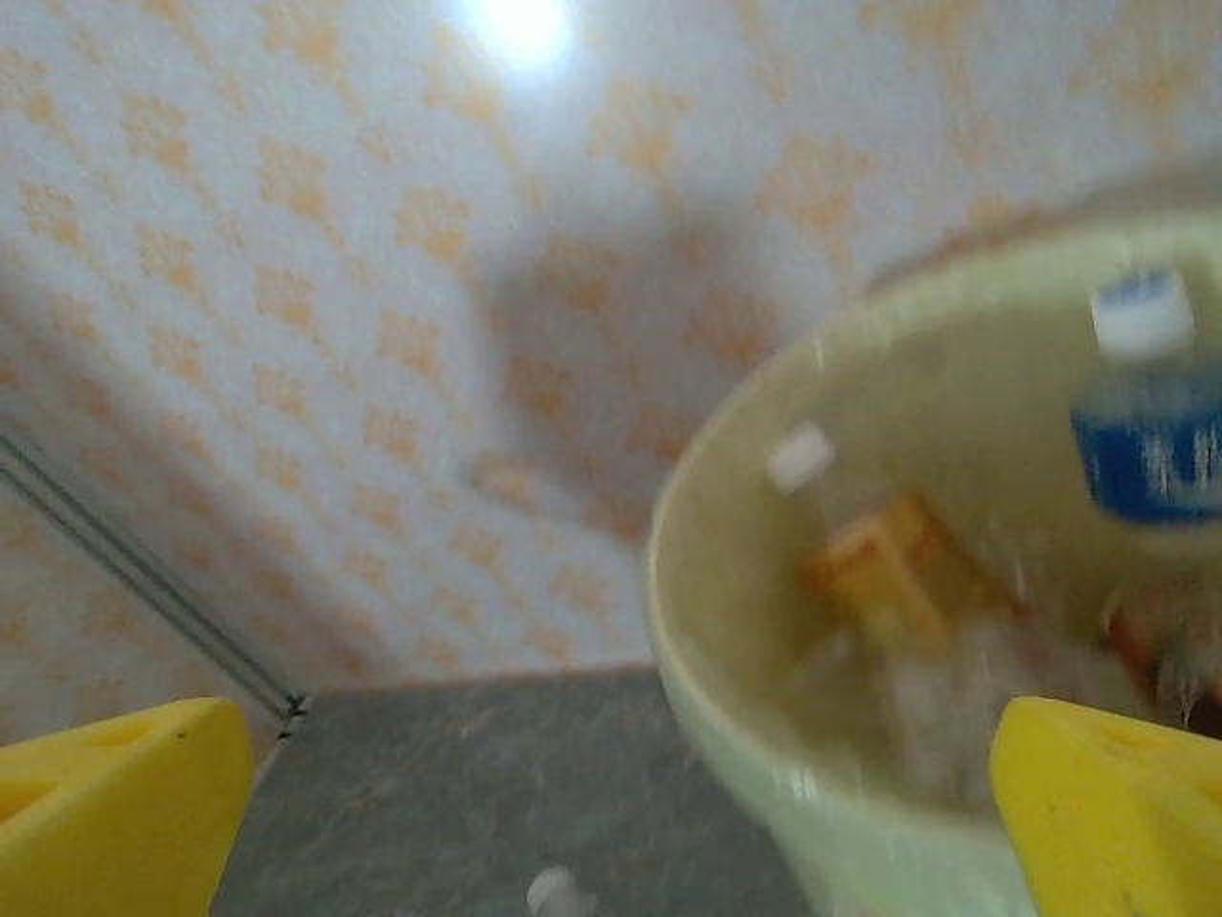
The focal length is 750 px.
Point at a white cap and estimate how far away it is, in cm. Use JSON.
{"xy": [1142, 314], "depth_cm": 28.1}
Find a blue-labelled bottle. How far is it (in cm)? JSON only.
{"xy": [1148, 419], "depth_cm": 27.7}
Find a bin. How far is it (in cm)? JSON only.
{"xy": [944, 383], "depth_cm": 35.5}
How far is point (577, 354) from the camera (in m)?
0.480
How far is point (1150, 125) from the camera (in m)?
0.317
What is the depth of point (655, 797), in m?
0.548
